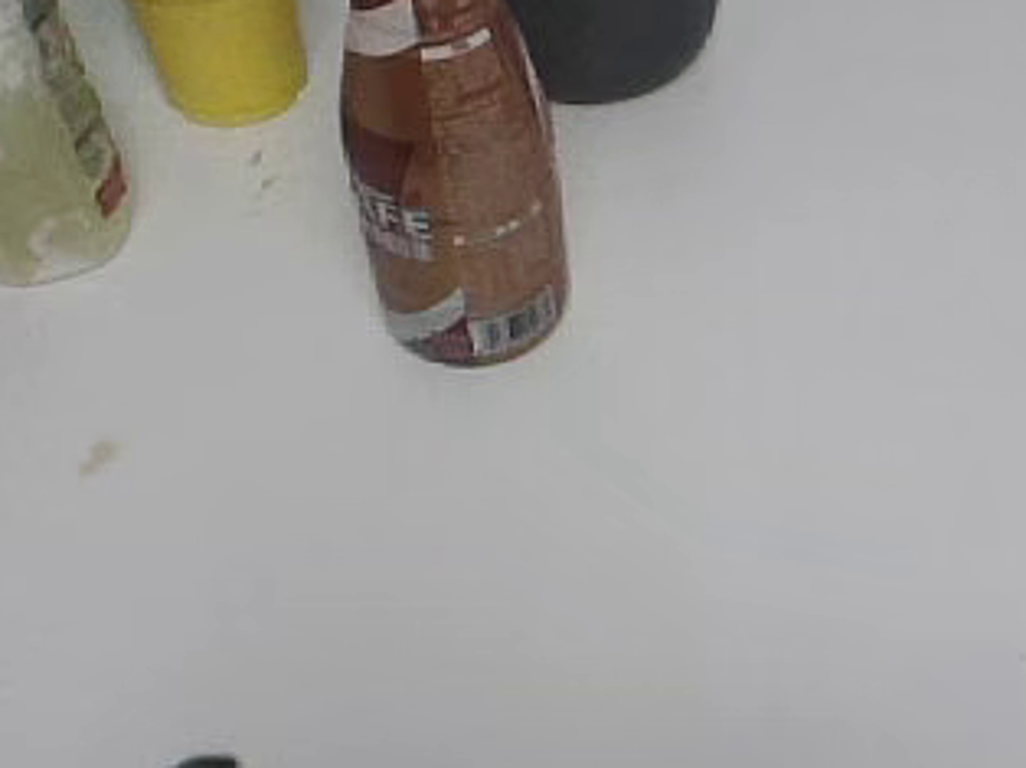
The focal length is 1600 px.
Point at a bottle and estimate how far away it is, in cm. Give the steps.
Location: (449, 132)
Edges: (345, 98), (529, 73)
Size in the image = √((529 - 345)² + (98 - 73)²) = 186 px
True size ≈ 4.6 cm
Distance = focal length × true size / size in the image = 1600 × 4.6 / 186 = 39.6 cm
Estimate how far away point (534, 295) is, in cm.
44.6
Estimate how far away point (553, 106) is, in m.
0.54
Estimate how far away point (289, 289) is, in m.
0.48
